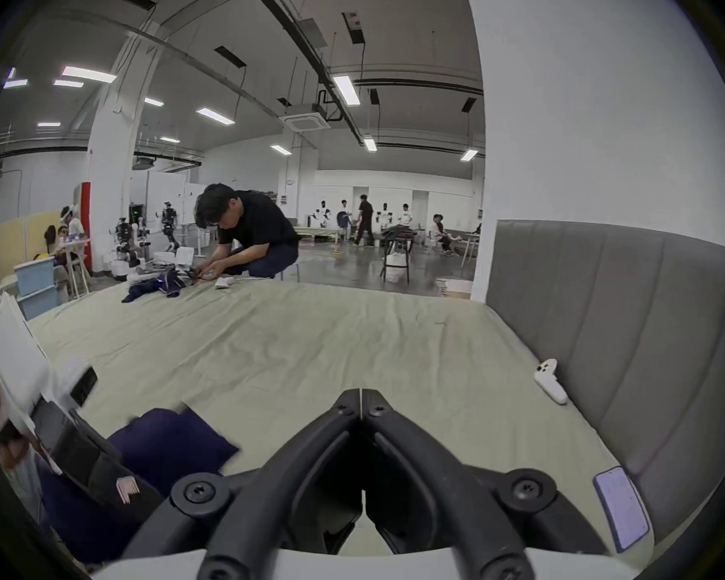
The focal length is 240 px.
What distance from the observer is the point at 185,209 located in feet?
13.848

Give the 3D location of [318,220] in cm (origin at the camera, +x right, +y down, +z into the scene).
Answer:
(-162.0, -256.9, 839.7)

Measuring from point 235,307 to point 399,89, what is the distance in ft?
27.854

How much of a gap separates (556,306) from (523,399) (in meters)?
0.263

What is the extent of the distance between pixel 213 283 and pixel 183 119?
9.970 meters

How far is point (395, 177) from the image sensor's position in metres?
7.886

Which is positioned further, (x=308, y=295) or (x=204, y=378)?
(x=308, y=295)

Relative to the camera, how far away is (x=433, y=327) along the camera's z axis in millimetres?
726

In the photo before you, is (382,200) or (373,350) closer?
(373,350)

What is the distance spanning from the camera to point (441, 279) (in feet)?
11.691

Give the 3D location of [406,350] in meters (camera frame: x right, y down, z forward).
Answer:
(0.113, 0.154, 0.586)

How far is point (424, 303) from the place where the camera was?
0.955 meters

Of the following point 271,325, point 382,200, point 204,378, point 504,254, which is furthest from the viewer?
point 382,200

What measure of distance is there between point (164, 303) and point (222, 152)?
35.625 feet

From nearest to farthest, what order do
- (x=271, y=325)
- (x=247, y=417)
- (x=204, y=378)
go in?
(x=247, y=417)
(x=204, y=378)
(x=271, y=325)

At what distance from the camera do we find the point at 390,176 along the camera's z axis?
7.898 metres

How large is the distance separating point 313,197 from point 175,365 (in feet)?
28.891

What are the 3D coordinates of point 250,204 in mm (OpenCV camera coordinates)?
(-663, -508, 1252)

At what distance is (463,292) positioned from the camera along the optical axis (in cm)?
292.3

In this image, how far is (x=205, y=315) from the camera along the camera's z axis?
0.665 metres

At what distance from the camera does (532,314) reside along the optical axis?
1.958 ft

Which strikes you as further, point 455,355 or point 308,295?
point 308,295

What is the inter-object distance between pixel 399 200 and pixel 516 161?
761.6 centimetres
